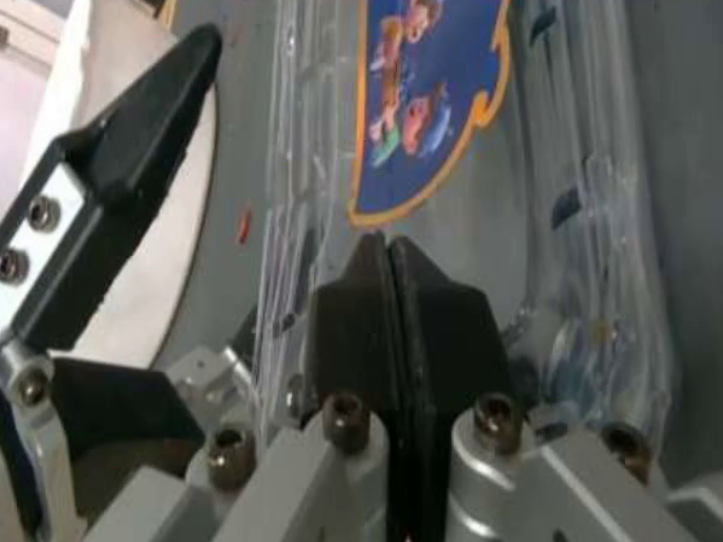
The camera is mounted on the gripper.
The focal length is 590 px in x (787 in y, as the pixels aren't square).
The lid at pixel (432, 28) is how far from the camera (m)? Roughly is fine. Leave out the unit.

0.20

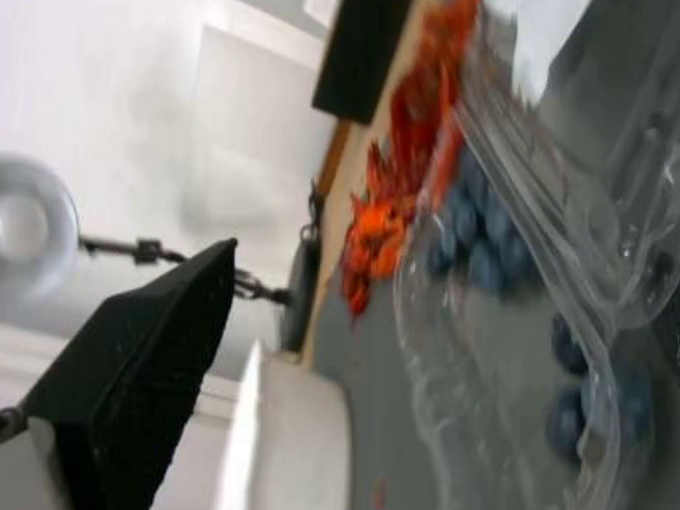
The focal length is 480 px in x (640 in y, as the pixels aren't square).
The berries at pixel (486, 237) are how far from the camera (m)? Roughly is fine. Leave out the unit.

0.27

